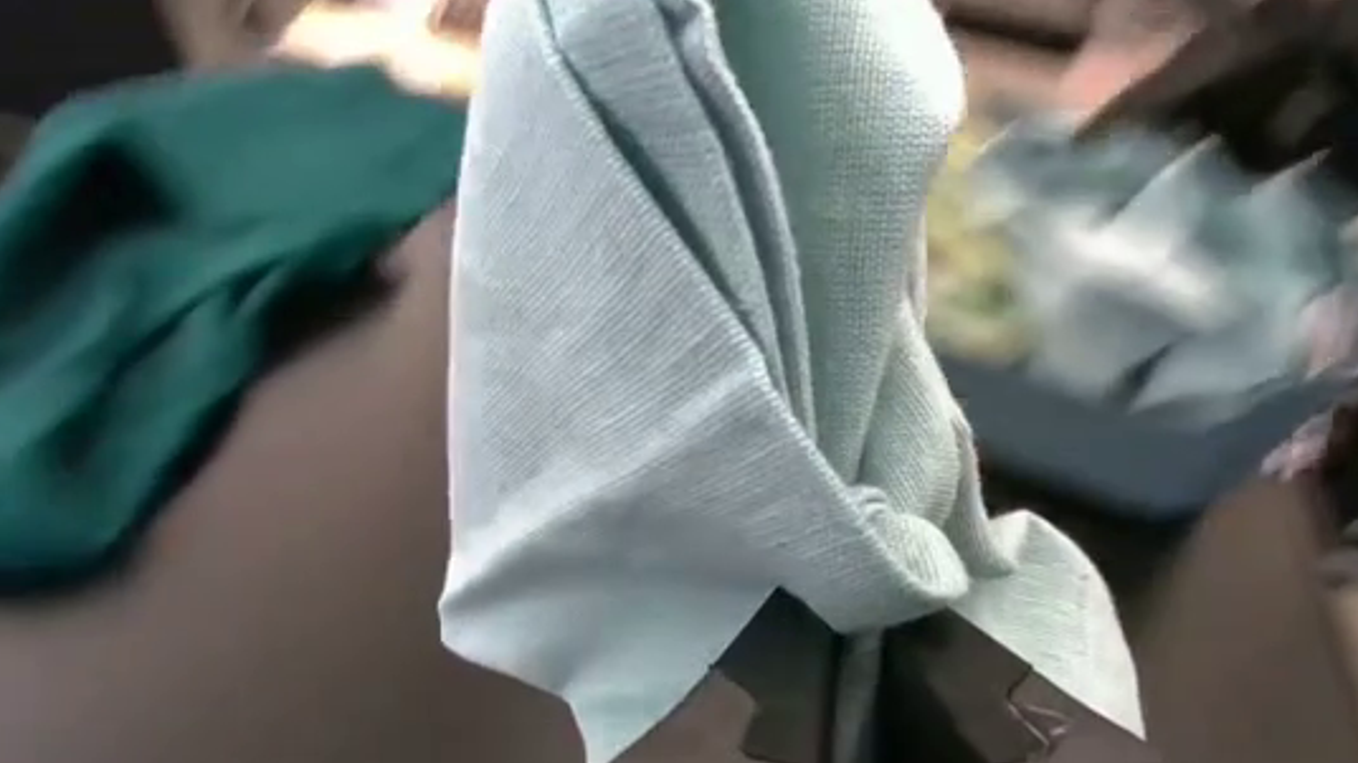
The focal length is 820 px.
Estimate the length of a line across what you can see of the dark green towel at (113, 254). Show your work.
Real size ≈ 14.1 cm
Endpoints: (18, 167), (250, 379)
Apparent size = √((250 - 18)² + (379 - 167)²) = 314 px
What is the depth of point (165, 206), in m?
0.429
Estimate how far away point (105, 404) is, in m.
0.354
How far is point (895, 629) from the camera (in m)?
0.084
